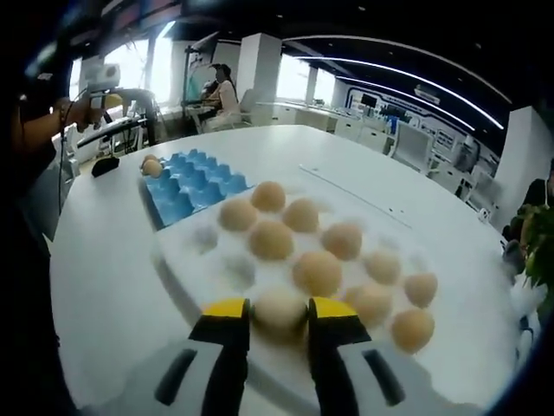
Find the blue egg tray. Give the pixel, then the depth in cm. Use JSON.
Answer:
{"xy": [197, 184], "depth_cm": 26.0}

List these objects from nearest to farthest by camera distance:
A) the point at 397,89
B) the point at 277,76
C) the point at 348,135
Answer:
the point at 348,135 → the point at 277,76 → the point at 397,89

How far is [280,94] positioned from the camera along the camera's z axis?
479.1 cm

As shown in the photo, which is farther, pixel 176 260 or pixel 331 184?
pixel 331 184

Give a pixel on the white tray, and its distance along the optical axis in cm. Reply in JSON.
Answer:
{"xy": [201, 244], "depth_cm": 16.2}

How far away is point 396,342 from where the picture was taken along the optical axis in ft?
0.30

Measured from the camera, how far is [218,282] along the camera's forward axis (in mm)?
134

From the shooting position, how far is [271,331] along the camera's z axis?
0.09 metres

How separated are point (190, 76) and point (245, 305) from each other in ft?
6.42

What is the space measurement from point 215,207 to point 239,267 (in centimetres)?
8.8

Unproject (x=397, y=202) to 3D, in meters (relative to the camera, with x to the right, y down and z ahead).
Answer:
(0.275, -0.025, 0.358)

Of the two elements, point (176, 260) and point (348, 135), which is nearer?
point (176, 260)

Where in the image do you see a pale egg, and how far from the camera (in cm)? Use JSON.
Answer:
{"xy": [278, 299], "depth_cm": 10.4}

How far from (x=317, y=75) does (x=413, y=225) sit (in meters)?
7.03

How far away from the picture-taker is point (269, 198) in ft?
0.71

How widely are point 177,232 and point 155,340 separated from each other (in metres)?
0.11

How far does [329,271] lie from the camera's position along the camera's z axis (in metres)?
0.14

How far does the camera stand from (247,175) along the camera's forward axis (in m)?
0.36

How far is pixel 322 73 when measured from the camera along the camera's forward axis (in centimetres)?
518.4

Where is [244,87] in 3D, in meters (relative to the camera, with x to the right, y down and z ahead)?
(-0.829, -3.003, 3.534)
